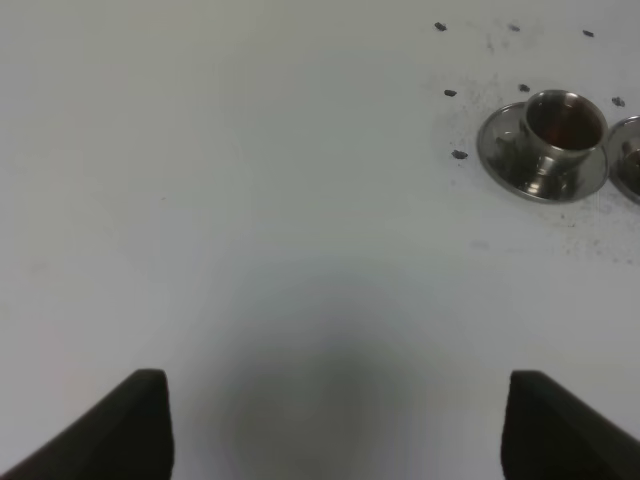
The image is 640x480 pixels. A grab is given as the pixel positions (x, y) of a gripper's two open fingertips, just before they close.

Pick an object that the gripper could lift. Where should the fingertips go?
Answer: [[490, 155], [606, 146]]

